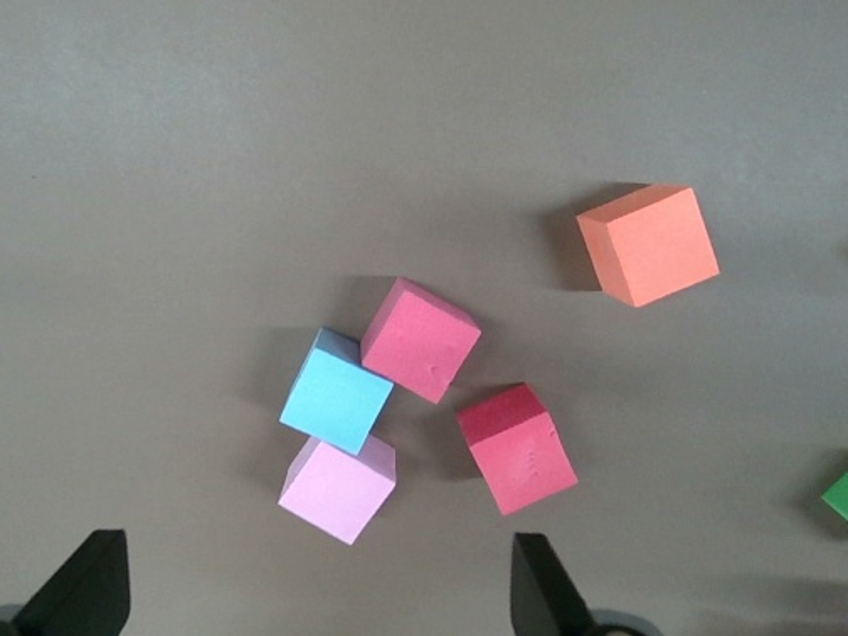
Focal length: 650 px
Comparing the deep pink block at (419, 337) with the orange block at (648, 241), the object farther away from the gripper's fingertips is the orange block.
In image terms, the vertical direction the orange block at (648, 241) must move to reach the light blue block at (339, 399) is down.
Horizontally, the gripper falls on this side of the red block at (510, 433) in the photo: left
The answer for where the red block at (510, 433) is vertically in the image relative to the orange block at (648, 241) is down.
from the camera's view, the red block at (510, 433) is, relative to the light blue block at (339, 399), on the right.
